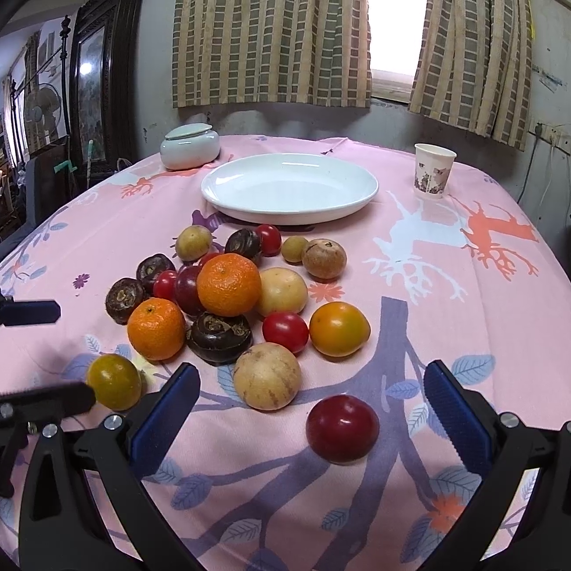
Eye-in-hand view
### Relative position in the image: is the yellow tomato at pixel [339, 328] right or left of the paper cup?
left

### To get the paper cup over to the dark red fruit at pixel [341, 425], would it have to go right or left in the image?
left

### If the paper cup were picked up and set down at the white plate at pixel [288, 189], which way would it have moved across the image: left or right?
left

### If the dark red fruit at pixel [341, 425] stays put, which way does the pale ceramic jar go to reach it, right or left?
right

